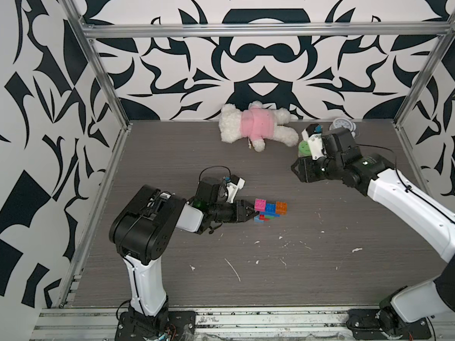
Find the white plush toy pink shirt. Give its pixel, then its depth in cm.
(257, 123), 109.8 cm
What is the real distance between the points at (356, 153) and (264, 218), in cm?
39.9
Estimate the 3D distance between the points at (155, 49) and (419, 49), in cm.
93.2
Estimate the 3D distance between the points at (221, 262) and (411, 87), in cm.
96.7
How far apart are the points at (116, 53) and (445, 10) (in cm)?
109.8
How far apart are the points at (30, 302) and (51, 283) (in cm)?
7.8
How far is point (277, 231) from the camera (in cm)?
92.2
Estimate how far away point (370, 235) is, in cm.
92.2
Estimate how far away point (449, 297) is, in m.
0.47
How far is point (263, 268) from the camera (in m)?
0.86
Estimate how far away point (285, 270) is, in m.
0.85
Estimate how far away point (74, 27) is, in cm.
92.1
